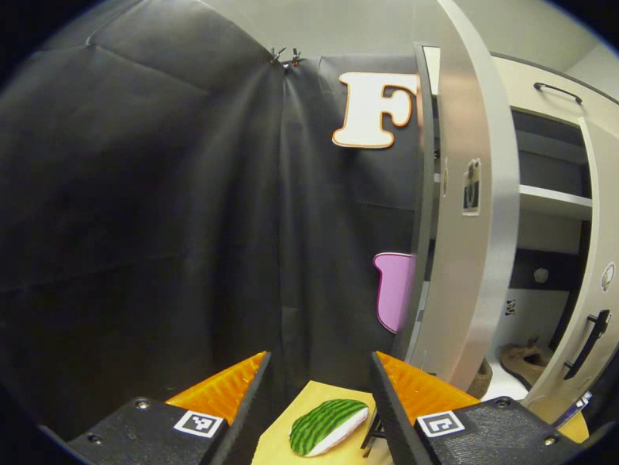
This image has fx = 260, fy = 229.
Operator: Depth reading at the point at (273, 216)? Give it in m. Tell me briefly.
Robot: Maybe 0.70 m.
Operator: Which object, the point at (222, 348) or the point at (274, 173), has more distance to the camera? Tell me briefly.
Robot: The point at (274, 173) is the more distant one.
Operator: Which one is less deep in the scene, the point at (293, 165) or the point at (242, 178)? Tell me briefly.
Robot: The point at (242, 178), it seems.
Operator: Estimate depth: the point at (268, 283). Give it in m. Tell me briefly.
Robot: 0.67 m, roughly.
